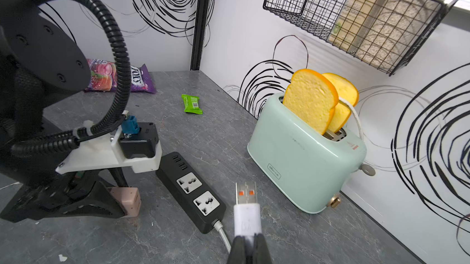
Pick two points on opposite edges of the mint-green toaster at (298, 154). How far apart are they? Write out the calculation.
Actual size ≈ 21.3 cm
Edges: (254, 130), (345, 181)
Size in pixels = √((345 − 254)² + (181 − 130)²) = 104 px
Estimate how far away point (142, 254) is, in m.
0.27
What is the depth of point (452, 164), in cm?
37.4
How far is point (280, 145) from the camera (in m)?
0.39
